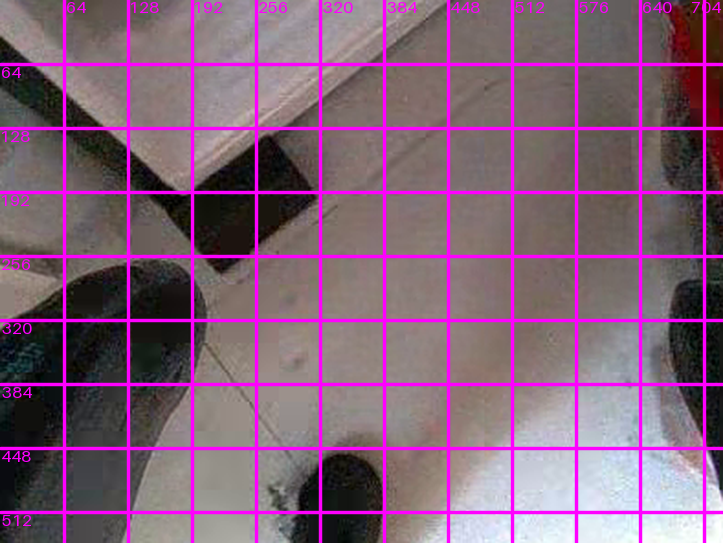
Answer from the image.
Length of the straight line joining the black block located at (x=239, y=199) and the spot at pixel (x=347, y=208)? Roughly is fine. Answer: 0.10 m
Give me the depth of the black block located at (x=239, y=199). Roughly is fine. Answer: 0.63 m
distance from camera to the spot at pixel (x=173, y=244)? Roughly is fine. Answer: 0.66 m
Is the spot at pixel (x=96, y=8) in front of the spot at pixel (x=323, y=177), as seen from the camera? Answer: yes
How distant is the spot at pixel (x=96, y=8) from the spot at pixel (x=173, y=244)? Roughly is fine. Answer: 0.21 m
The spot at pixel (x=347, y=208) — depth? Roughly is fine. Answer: 0.65 m
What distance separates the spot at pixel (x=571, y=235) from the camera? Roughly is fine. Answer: 0.65 m
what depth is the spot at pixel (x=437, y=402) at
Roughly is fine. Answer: 0.64 m
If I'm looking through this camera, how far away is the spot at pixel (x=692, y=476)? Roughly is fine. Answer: 0.64 m
